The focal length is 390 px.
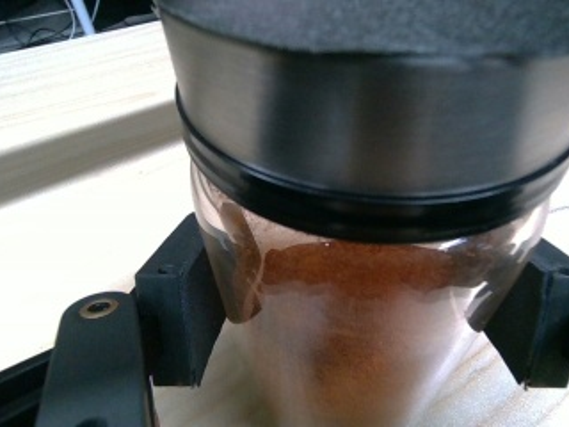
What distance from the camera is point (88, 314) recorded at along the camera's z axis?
70mm

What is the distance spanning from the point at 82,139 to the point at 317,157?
0.205m

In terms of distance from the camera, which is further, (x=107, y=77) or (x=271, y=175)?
(x=107, y=77)

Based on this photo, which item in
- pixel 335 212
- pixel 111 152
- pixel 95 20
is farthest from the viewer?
pixel 95 20

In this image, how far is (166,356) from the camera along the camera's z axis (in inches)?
3.07

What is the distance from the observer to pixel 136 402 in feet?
0.174

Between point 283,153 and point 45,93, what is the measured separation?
0.251m

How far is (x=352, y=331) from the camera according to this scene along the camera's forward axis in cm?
6.4

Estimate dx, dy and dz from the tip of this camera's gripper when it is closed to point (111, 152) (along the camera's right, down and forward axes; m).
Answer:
(-0.111, -0.041, 0.102)

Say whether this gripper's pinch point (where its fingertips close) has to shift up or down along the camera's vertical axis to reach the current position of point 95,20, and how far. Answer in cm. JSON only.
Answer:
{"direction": "up", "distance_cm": 87.8}

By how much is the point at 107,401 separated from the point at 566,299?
0.262 ft

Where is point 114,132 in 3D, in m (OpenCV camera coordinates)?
(-0.094, -0.045, 0.221)

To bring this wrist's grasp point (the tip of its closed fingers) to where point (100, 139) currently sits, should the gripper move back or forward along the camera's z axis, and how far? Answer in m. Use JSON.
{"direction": "forward", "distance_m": 0.105}

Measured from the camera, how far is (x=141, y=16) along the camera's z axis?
1996 mm

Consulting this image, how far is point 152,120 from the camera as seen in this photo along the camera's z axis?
0.228 metres

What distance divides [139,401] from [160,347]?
24 mm

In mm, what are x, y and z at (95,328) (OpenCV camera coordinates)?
(-31, 19, 66)

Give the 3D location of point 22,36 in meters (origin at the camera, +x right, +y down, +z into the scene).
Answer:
(-1.178, -0.799, 1.825)

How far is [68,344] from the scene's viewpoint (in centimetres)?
6.3

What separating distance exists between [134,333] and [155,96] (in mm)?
202

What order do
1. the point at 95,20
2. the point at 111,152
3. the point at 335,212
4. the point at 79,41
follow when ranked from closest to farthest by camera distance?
the point at 335,212
the point at 111,152
the point at 79,41
the point at 95,20

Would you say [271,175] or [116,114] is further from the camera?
[116,114]

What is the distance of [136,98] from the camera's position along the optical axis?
23.7cm

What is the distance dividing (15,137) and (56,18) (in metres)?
2.107

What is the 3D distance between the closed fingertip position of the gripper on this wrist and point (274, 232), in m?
0.059

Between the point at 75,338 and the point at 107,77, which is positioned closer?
the point at 75,338

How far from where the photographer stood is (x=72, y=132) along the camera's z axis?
0.711 feet
